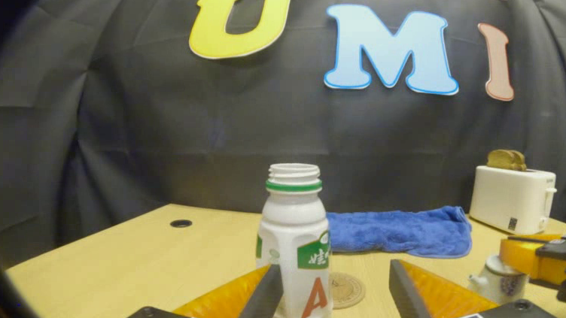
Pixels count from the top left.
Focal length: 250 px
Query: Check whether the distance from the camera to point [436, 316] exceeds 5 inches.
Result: no
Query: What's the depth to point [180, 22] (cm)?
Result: Depth: 52.2 centimeters.
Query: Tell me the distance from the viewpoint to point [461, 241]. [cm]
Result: Looks like 28.6 centimeters.
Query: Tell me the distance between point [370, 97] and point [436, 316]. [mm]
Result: Around 471 millimeters, point to point.
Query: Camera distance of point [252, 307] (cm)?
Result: 9.1 centimeters, roughly.
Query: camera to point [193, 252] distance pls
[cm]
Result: 33.9 centimeters.
